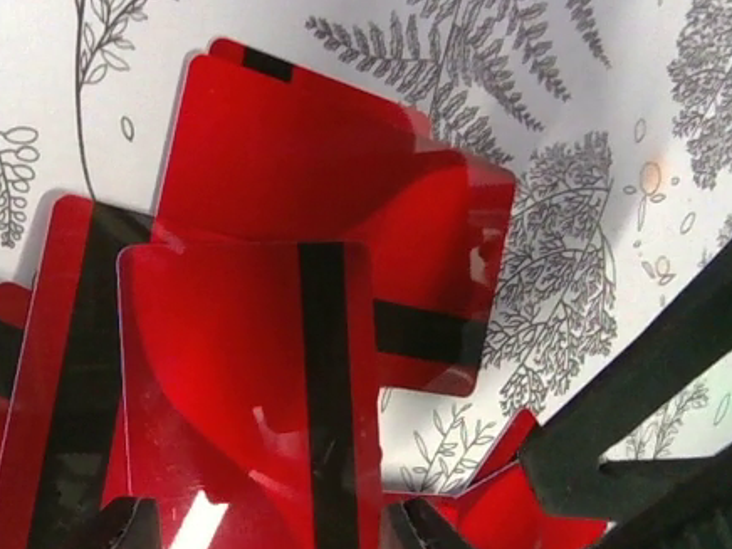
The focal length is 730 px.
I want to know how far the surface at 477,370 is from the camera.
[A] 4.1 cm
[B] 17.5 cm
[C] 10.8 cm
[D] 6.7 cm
[B]
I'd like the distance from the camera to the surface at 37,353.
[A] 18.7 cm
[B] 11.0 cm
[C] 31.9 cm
[B]
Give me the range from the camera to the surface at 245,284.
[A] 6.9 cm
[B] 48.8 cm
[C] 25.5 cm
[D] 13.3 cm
[D]
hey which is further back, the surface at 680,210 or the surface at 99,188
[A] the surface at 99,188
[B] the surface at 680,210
[B]
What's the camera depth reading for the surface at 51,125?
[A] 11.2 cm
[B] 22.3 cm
[A]
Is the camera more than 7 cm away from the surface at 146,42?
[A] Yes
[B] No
[A]
